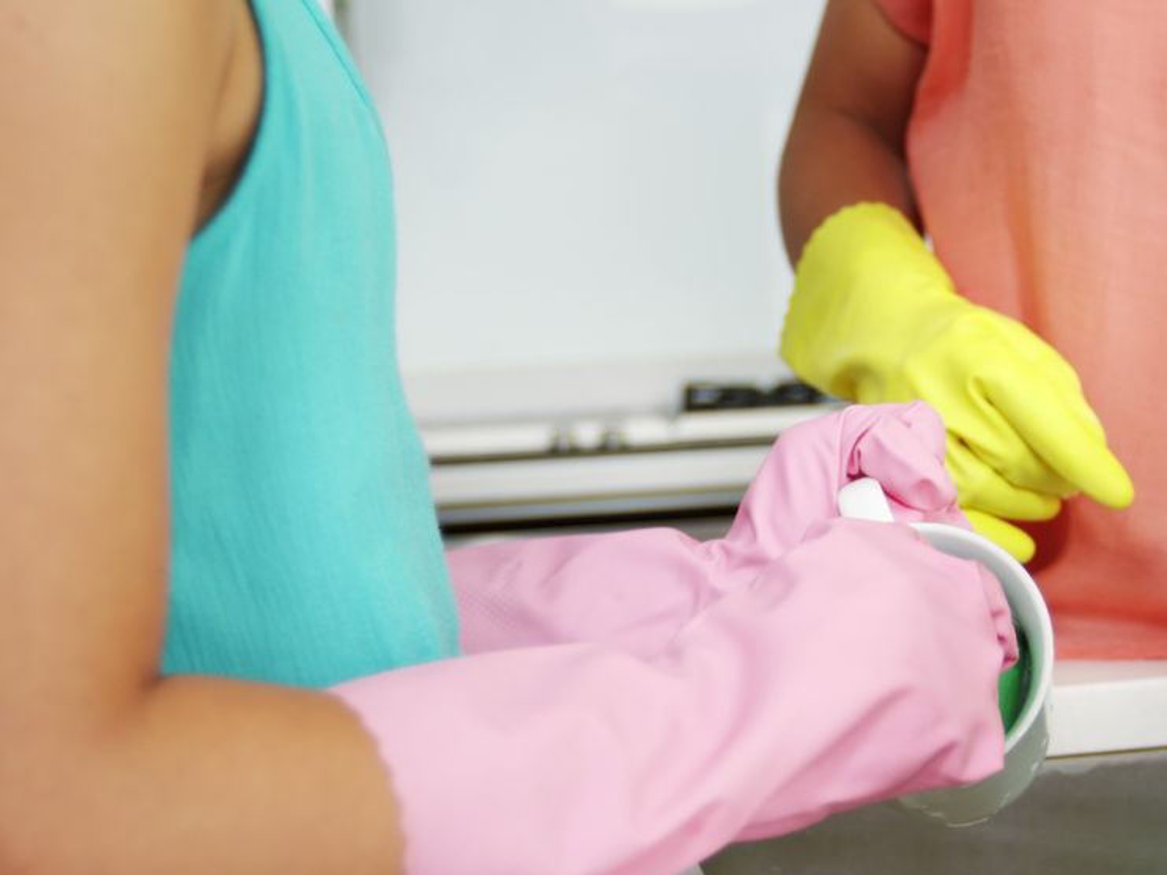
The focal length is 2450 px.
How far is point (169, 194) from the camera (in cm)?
76.2
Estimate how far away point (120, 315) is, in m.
0.746
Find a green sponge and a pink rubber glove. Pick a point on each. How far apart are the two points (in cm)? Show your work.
Green sponge: at (1015, 683), depth ≈ 102.1 cm
Pink rubber glove: at (695, 572), depth ≈ 106.6 cm
Offset across the image ≈ 14.3 cm
Depth offset = 106.6 - 102.1 = 4.5 cm
Total distance = √(offset across the image² + depth offset²) = √(14.3² + 4.5²) = 15.0 cm
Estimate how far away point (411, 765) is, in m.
0.800
